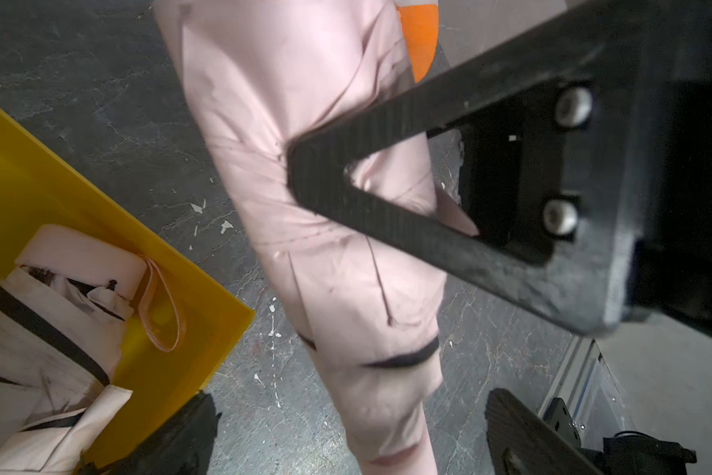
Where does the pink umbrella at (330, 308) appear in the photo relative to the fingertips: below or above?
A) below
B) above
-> B
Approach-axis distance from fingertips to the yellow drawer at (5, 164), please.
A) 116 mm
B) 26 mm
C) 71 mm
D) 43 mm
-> A
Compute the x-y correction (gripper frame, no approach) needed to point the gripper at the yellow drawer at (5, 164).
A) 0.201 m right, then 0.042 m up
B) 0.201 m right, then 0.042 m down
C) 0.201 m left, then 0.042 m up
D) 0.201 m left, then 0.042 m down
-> C
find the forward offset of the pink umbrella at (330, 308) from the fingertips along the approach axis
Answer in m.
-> 0.008 m
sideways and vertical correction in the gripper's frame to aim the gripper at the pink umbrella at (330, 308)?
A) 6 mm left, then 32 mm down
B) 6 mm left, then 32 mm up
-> B
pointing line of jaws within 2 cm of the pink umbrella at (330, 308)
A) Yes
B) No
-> B
